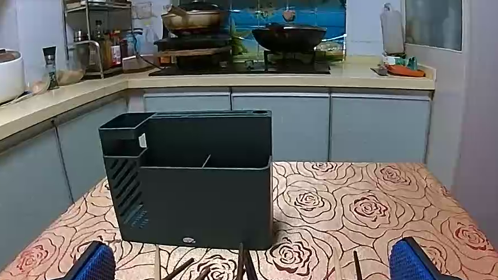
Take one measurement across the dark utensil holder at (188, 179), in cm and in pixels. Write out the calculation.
Physical size ~ 17.1 cm
Opposite edges: (184, 112), (187, 245)
Size in the image = sqrt((187 - 184)**2 + (245 - 112)**2) = 133 px
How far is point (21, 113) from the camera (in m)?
0.809
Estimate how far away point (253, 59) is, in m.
1.622
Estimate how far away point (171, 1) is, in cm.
171.8
